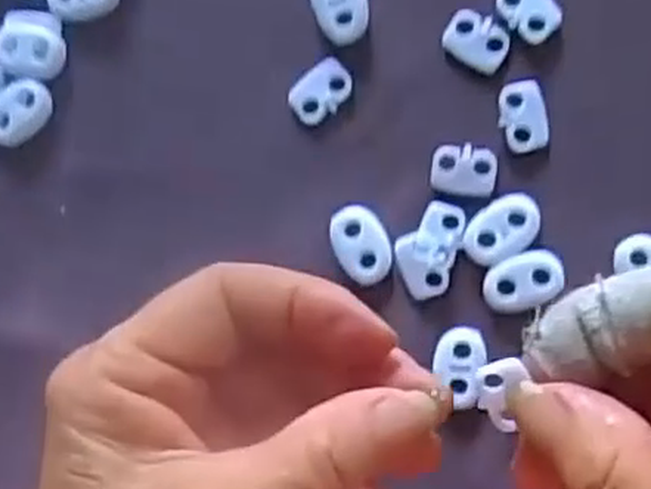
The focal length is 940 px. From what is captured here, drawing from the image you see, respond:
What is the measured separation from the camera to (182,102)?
292 mm

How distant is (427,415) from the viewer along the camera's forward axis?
213 millimetres

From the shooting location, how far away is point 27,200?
0.293m

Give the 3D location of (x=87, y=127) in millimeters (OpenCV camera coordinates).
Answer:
(-73, -36, 294)

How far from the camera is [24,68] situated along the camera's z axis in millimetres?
291

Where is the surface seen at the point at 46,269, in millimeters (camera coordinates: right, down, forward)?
(-87, 8, 291)

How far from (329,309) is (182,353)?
36mm

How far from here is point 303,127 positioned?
0.928 feet

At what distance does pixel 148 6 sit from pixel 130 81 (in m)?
0.023

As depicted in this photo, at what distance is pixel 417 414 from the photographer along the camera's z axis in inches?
8.36

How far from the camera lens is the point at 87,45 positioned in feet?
0.967

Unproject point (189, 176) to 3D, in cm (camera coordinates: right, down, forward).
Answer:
(-4.2, -2.0, 29.0)

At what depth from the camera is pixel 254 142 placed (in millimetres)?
287

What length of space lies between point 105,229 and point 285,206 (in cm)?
5.7

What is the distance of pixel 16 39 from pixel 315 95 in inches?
3.62

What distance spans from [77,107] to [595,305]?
6.83 inches

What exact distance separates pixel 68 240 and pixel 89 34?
0.063 meters

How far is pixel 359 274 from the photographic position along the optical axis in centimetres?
27.2
